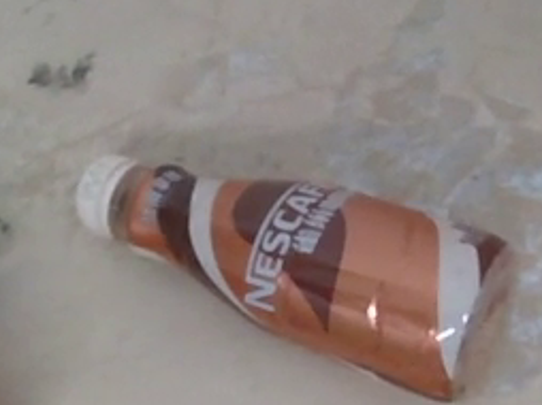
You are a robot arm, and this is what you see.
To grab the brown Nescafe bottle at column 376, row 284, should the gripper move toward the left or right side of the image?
right
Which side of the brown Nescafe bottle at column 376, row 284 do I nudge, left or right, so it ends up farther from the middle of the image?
left
